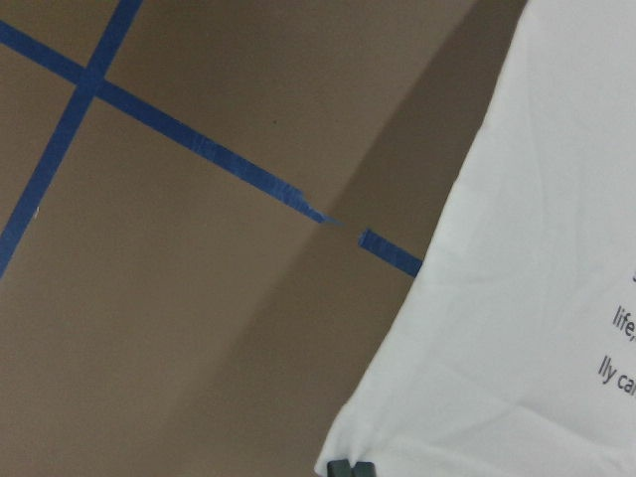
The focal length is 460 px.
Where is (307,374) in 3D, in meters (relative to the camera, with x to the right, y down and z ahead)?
(-0.006, 0.073, 0.254)

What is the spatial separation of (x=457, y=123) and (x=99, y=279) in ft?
0.664

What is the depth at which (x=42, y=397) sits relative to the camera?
241 millimetres

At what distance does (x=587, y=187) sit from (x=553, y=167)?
25 millimetres

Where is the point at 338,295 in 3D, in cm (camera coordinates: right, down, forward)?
(1.1, 3.0, 25.1)

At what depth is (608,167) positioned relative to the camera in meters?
0.250

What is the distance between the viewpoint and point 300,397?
0.255m

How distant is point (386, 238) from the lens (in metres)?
0.248

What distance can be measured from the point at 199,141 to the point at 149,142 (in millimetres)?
24

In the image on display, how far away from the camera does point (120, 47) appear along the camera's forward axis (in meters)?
0.230

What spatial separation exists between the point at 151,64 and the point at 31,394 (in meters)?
0.182

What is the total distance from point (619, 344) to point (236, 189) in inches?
8.98

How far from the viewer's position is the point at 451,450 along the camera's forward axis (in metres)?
0.231

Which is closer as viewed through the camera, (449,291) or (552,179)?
(449,291)

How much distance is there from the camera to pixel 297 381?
0.835 ft

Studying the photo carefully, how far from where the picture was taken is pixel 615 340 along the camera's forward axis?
256mm

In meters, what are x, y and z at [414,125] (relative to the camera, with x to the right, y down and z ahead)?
(0.050, -0.060, 0.240)

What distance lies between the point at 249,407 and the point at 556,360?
6.60 inches

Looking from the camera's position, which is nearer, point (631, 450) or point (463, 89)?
point (463, 89)

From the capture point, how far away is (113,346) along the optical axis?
24.2 cm

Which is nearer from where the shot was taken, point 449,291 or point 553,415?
point 449,291
